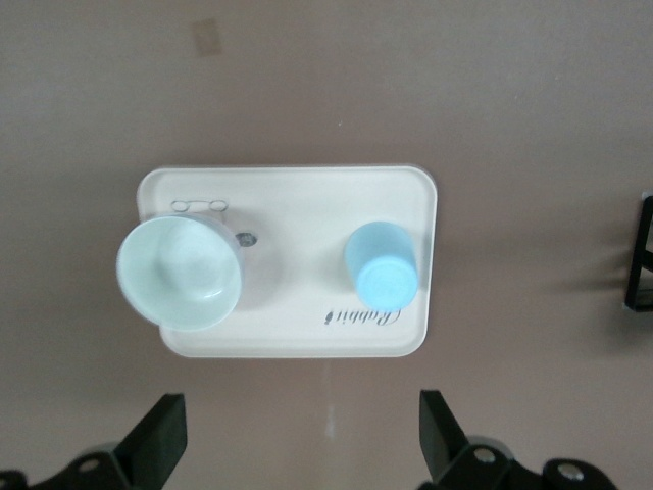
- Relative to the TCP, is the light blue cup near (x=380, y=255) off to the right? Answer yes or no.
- Yes.
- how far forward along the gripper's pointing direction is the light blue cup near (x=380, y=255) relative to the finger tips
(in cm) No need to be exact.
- ~19 centimetres.
